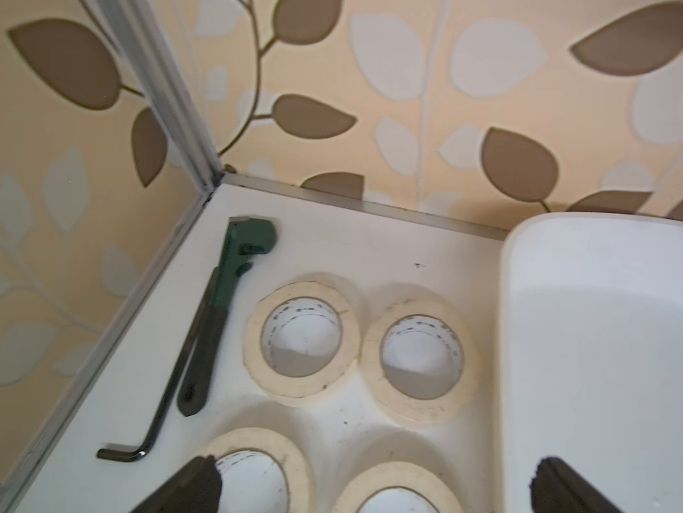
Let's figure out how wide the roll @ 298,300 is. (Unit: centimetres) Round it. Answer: 11 cm.
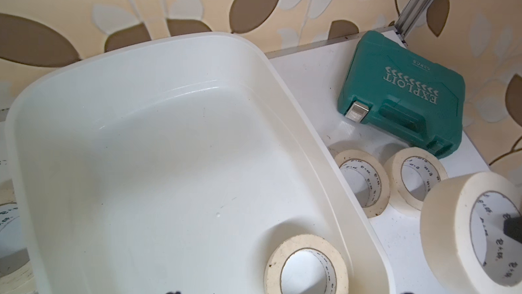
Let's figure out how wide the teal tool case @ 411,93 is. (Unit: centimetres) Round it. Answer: 24 cm.
